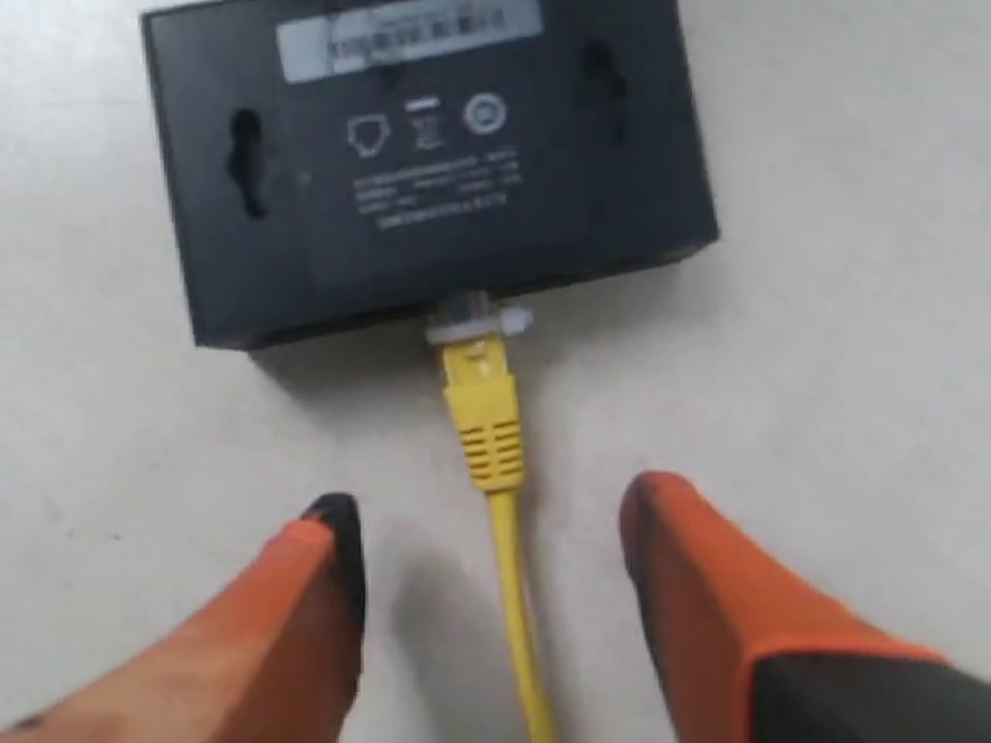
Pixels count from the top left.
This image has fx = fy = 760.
(1) Hey, is the black network box at column 426, row 155 within 9.8cm of your fingertips right now? Return a boolean.
Solution: True
